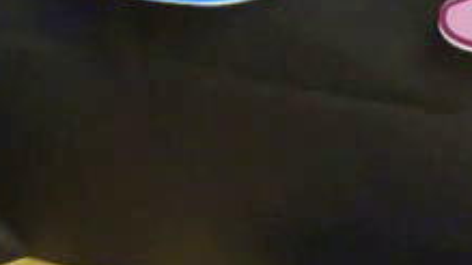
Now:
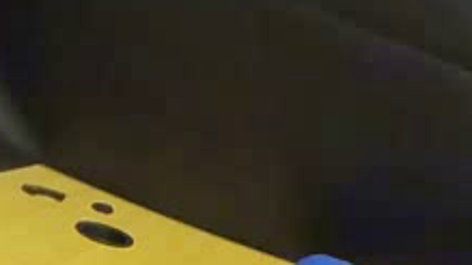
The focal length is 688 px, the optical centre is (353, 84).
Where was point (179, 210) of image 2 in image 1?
out of view
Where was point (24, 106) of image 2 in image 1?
out of view
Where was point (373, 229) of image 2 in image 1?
out of view
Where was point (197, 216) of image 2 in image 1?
out of view
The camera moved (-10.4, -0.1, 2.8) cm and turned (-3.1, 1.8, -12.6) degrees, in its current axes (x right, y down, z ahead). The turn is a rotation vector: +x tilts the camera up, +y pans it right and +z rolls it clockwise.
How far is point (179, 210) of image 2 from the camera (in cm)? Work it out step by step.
Same point in image 1: out of view, so can't triangulate
Estimated depth: about 69.3 cm
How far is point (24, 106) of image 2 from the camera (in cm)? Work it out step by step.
Same point in image 1: out of view, so can't triangulate
Estimated depth: about 67.6 cm
